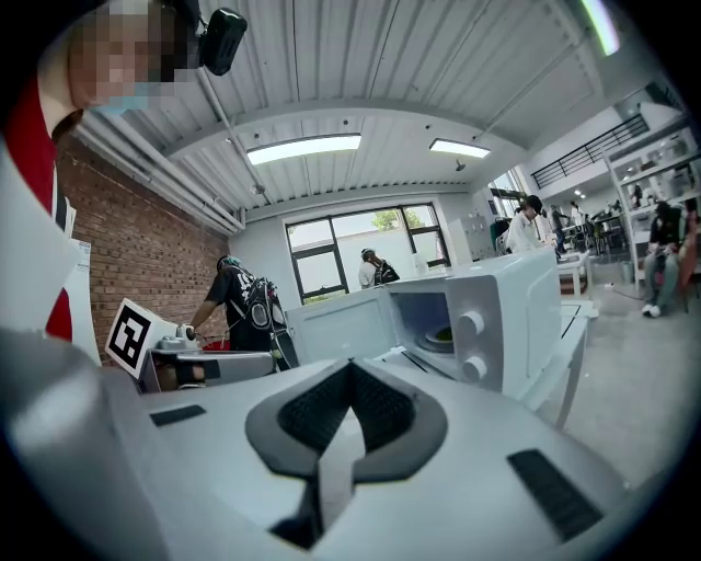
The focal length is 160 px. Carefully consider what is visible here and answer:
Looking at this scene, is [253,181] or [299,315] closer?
[299,315]

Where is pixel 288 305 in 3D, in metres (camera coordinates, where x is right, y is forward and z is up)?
(-0.967, 2.434, -0.450)

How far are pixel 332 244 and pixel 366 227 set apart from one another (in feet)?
2.23

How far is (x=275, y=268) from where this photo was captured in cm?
244.0

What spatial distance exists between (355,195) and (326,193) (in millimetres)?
465

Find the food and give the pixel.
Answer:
(443, 335)

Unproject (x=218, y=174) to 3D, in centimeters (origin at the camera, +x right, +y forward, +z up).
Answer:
(-150.5, 138.6, 115.4)

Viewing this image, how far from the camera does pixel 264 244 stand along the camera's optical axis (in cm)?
244.0

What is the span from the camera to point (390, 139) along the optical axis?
61.31 inches

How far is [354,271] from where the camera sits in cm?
274.7

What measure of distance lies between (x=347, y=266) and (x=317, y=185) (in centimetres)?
136.9

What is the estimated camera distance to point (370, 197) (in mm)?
2574

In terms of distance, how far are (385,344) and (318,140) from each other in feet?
4.93

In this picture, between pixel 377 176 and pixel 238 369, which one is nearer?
pixel 238 369

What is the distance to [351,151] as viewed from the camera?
1700 millimetres

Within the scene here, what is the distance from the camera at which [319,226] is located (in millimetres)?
2751

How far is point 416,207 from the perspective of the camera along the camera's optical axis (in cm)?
294.9

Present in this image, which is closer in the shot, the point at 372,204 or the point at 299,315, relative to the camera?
the point at 299,315
